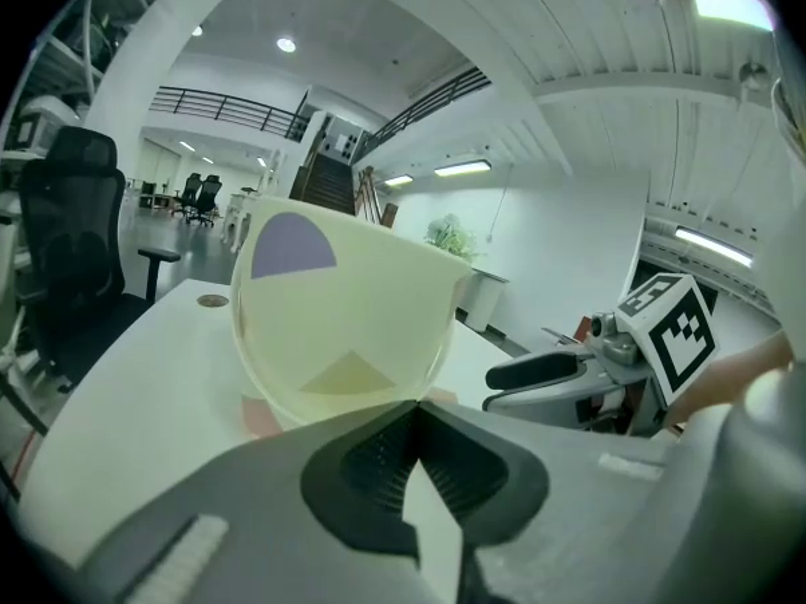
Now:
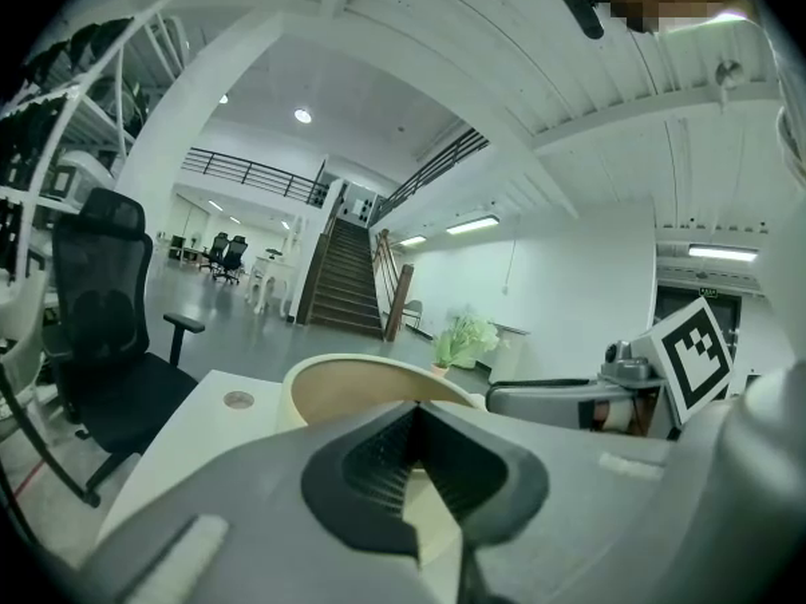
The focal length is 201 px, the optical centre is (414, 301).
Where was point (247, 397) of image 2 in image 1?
[220, 299]
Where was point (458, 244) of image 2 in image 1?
[446, 187]
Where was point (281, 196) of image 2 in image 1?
[258, 130]
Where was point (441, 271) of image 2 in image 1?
[426, 213]
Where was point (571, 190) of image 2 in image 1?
[569, 147]
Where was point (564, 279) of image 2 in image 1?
[549, 233]
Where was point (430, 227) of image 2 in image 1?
[418, 167]
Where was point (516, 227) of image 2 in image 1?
[507, 175]
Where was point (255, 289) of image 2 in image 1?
[230, 229]
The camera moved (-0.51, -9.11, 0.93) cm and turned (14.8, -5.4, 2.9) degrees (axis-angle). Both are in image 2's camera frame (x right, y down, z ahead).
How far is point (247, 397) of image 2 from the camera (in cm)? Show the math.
In image 1: (220, 299)
Lens distortion: too large to triangulate
Depth ≈ 29.7 cm
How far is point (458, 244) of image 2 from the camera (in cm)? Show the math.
In image 1: (446, 187)
Lens distortion: too large to triangulate
Depth ≈ 382.0 cm
